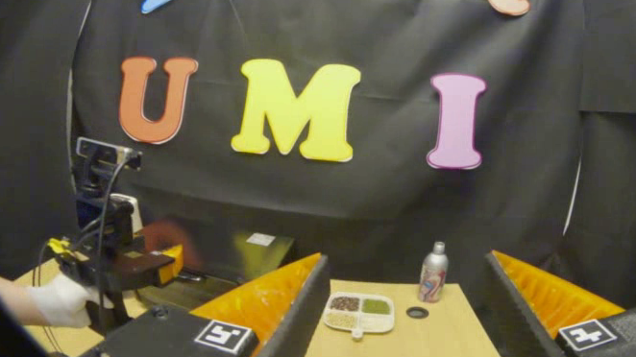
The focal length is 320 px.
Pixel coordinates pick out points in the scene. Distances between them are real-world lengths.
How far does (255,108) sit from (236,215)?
0.359m

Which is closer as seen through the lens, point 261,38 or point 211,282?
point 211,282

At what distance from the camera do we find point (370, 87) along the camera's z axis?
81.5 centimetres

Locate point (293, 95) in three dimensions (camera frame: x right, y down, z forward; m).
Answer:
(-0.077, -0.262, 0.845)

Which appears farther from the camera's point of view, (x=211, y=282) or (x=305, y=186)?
(x=305, y=186)

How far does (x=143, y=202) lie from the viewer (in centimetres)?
96.1

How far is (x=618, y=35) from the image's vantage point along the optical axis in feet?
1.570

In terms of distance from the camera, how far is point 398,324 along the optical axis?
61.3 cm

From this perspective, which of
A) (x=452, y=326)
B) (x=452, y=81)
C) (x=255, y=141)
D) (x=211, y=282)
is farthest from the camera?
(x=255, y=141)

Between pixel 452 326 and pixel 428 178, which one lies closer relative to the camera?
pixel 452 326

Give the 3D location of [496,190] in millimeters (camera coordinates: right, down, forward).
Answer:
(514, 53, 789)

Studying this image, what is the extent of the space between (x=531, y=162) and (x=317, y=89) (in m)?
0.687

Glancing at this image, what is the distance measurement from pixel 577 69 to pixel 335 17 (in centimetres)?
82.6

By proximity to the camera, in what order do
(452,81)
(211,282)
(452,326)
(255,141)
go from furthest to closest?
1. (255,141)
2. (452,81)
3. (452,326)
4. (211,282)

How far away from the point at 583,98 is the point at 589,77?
87 mm

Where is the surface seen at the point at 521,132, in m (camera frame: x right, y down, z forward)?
(0.590, -0.142, 0.748)

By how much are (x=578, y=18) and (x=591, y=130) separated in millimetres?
484

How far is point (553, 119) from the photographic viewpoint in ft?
2.353

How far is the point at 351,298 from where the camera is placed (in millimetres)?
710

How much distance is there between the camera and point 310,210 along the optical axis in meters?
0.886

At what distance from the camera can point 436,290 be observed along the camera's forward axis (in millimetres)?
680

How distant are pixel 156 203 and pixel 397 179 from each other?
807mm

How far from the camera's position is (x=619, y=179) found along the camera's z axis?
1.741 feet
